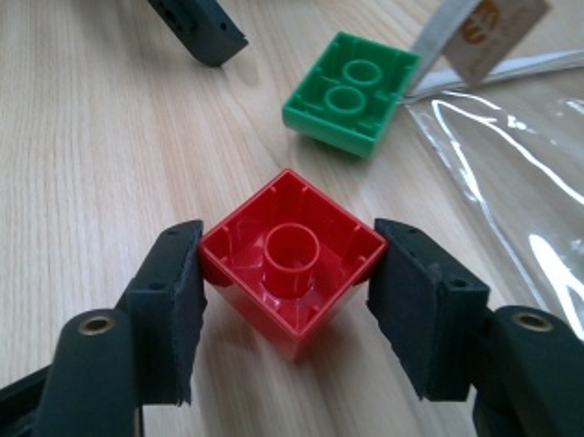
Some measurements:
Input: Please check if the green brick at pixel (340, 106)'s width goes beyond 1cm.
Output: yes
